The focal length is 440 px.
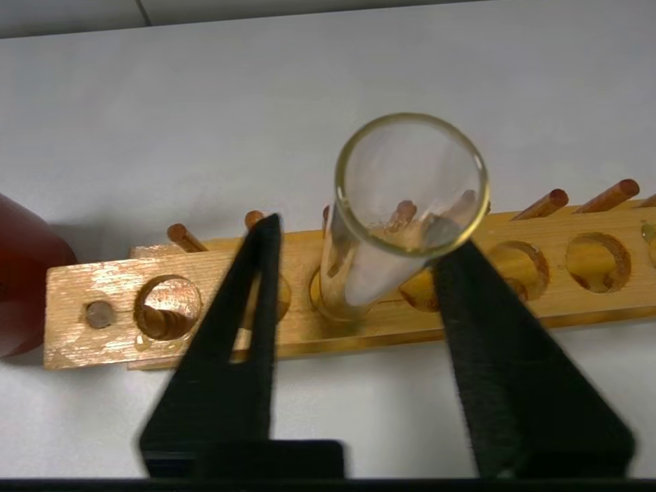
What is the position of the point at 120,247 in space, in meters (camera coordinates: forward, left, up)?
(0.242, 0.115, -0.001)

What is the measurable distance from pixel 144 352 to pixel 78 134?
0.182 meters

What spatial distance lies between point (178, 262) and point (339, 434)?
12.4cm

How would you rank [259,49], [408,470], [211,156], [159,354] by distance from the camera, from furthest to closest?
[259,49] → [211,156] → [408,470] → [159,354]

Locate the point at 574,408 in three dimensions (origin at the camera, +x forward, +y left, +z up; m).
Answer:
(0.069, -0.038, -0.025)

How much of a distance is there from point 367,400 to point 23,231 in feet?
0.580

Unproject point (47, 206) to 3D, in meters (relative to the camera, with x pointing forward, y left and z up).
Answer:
(0.249, 0.162, 0.023)

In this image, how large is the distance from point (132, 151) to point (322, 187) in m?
0.115

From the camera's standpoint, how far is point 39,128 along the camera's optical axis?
263 mm

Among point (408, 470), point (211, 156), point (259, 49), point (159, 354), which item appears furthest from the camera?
point (259, 49)

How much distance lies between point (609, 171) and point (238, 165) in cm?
21.5

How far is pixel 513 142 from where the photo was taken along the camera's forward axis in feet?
0.861

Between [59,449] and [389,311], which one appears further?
[59,449]

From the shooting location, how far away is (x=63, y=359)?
0.140 meters

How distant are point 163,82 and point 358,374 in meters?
0.212

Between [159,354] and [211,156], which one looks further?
[211,156]

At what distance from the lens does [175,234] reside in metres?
0.167

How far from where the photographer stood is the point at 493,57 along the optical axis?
280 millimetres

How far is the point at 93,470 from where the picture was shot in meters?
0.211

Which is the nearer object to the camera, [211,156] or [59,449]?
[59,449]

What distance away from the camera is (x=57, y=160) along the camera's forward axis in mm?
257

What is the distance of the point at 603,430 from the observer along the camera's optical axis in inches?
2.61

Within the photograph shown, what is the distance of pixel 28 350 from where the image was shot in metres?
0.221
